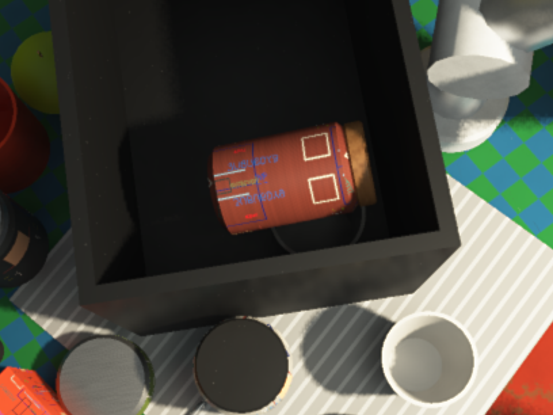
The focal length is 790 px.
Seen from the camera, pixel 351,64 lies at a depth of 80 centimetres.
Seen from the camera, the can @ 105,383 lies at a depth of 69 centimetres.
Seen from the camera, pixel 422,361 lies at a depth of 72 centimetres.
Seen from the camera, the cup @ 430,360 lies at a depth of 72 centimetres.
Seen from the camera, pixel 450,324 lies at a depth of 66 centimetres.
